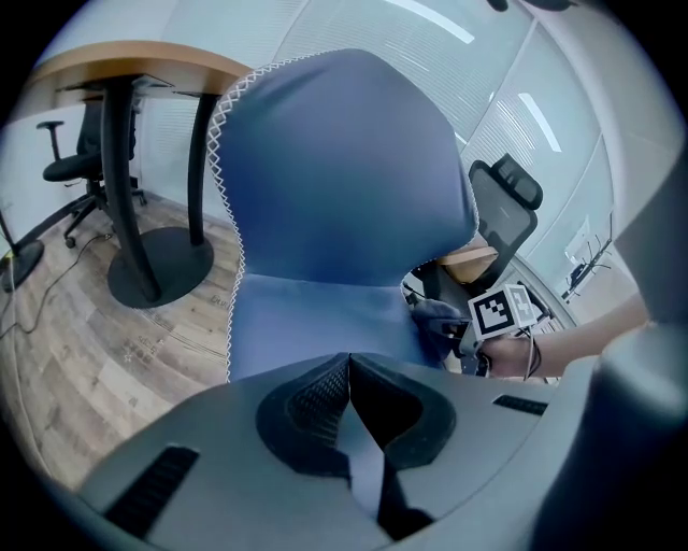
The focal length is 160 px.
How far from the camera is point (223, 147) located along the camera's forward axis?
0.308ft

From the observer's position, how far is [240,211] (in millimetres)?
160

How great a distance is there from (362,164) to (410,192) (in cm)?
9.6

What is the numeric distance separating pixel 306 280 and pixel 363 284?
12.8 cm

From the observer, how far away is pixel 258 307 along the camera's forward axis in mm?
218

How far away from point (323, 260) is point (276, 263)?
0.246ft

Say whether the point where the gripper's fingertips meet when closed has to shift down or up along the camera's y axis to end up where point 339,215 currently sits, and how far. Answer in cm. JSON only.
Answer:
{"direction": "up", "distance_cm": 13.6}

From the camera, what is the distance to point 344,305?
0.30 meters

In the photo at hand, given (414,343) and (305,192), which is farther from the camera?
(414,343)

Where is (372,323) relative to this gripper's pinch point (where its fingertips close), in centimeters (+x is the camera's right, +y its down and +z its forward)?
(4.5, 3.9, 18.9)

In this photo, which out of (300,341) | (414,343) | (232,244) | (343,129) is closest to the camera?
(343,129)

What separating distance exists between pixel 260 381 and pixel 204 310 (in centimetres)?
67.5

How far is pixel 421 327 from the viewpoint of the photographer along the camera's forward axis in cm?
34.3

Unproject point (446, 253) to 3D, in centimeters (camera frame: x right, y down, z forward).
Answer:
(23.8, -5.1, 34.1)

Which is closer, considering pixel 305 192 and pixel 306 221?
pixel 305 192

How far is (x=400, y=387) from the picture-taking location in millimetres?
63

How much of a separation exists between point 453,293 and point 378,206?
1.601ft

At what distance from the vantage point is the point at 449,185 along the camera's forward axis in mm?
254

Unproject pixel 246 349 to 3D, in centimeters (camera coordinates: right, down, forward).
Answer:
(-12.2, 9.3, 17.3)

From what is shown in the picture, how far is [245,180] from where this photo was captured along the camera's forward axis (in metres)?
0.13

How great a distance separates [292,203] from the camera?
181 mm

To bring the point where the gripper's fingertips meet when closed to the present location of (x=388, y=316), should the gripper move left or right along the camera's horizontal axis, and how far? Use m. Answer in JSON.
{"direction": "right", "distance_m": 0.084}

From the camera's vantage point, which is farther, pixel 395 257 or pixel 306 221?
pixel 395 257

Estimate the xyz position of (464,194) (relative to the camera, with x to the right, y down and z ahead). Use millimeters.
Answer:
(247, -167, 269)

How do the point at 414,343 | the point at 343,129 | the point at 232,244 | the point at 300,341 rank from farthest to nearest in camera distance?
the point at 232,244, the point at 414,343, the point at 300,341, the point at 343,129

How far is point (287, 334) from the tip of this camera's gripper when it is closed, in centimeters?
14.0

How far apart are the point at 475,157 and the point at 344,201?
951 millimetres
